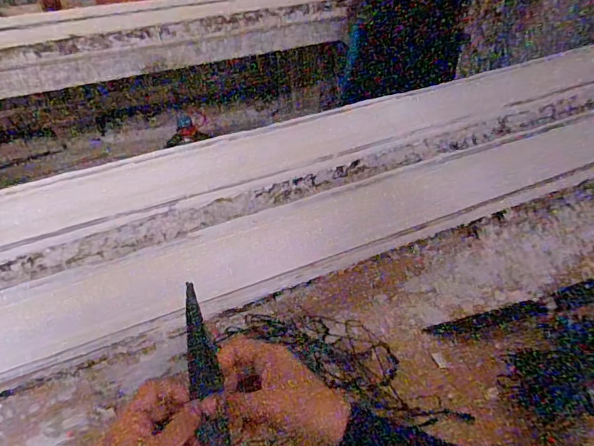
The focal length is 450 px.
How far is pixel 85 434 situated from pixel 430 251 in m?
0.457

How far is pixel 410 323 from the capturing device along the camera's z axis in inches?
21.22

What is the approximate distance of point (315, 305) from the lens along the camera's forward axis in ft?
1.807

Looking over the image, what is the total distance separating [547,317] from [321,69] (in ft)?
3.078

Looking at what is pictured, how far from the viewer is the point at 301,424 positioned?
0.442 m

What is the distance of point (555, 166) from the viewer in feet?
2.391

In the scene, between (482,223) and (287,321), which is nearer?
(287,321)

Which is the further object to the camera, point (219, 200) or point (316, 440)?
point (219, 200)

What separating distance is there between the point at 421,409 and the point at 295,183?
363 mm

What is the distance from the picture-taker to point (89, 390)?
46.3 cm

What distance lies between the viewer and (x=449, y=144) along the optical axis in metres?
0.788

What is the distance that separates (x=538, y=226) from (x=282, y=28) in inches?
45.12

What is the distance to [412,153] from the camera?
0.777 metres

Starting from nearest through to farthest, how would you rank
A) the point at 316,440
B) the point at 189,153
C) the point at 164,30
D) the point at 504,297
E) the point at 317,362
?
the point at 316,440 < the point at 317,362 < the point at 504,297 < the point at 189,153 < the point at 164,30

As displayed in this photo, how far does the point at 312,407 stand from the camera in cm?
45.5

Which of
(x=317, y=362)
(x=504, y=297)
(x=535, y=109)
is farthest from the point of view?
(x=535, y=109)

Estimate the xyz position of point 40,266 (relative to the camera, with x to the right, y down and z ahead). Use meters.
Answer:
(-0.334, 0.056, 0.571)

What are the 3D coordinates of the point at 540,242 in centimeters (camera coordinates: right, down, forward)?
(33.8, 2.7, 64.6)

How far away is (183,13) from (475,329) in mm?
1256

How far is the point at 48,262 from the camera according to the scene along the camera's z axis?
574mm

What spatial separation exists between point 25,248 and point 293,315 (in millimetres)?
350

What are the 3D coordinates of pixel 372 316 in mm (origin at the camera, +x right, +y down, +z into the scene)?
(88, 110, 540)

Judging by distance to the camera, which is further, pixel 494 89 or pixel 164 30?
pixel 164 30
